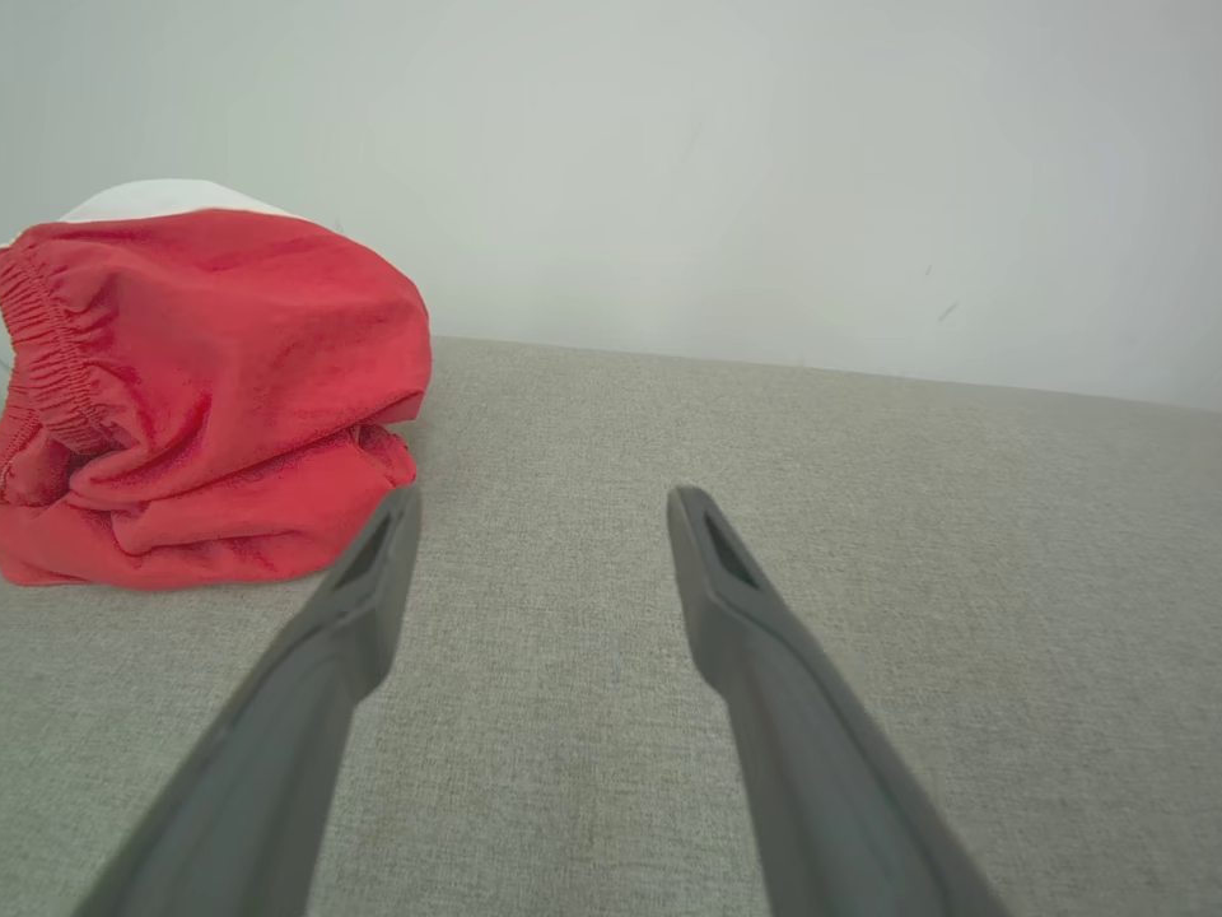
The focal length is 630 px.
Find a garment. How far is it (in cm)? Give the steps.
Pixel: (196, 460)
Endpoints: (192, 583), (205, 193)
Apparent size = √((205 - 192)² + (583 - 193)²) = 390 px
Actual size ≈ 14.7 cm
Distance = focal length · actual size / apparent size = 630 · 14.7 / 390 = 23.7 cm
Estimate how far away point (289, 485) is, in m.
0.237
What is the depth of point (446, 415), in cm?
34.0
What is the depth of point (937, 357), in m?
0.572
